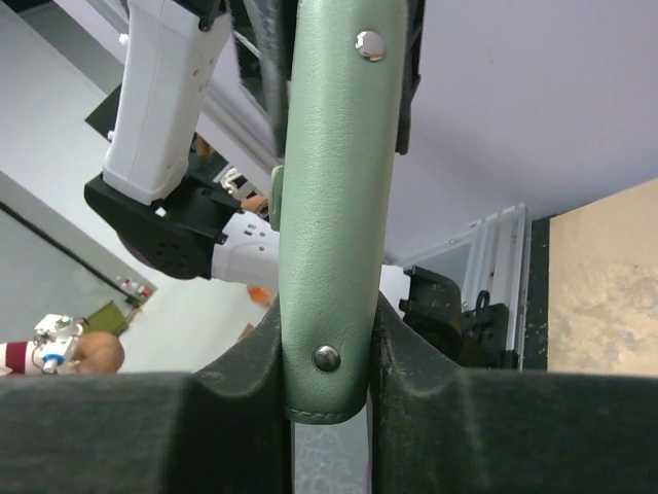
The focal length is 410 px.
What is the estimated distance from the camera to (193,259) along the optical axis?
386 mm

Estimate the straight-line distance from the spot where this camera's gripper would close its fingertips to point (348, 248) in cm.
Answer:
5.7

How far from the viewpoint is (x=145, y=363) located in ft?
8.11

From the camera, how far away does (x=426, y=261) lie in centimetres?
73.1

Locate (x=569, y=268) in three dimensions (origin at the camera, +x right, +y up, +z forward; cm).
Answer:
(28.5, -1.9, 48.9)

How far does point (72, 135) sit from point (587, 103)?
111.49 inches

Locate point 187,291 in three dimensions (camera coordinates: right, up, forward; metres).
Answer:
(-0.990, -0.262, 2.691)

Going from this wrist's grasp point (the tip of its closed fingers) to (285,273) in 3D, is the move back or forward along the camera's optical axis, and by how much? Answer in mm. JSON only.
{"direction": "back", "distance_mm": 51}

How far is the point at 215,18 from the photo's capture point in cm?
26.6

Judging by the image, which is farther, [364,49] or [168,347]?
[168,347]

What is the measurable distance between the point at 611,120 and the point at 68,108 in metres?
2.94

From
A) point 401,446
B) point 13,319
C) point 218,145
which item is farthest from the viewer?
point 13,319

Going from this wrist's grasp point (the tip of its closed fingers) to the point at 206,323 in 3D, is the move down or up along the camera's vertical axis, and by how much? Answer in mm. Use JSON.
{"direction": "down", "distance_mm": 462}

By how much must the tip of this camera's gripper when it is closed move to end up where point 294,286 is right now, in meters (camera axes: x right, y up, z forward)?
(-0.009, 0.008, -0.053)

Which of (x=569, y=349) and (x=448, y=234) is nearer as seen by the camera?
(x=569, y=349)

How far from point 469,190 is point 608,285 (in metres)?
0.26

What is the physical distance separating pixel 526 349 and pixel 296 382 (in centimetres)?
43.3

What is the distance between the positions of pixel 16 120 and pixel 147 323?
4.636 ft

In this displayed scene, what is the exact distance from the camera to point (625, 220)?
1.552 ft

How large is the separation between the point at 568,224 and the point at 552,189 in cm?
7.1

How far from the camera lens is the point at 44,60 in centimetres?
249.8

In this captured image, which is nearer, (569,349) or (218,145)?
(569,349)

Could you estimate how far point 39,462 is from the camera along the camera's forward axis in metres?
0.03

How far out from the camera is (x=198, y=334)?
267.0 centimetres

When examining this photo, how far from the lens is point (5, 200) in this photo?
7.452ft

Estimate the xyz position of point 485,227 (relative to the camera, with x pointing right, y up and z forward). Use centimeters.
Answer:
(24.6, 4.0, 66.1)

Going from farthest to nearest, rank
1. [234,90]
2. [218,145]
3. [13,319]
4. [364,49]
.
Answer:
[13,319], [218,145], [234,90], [364,49]
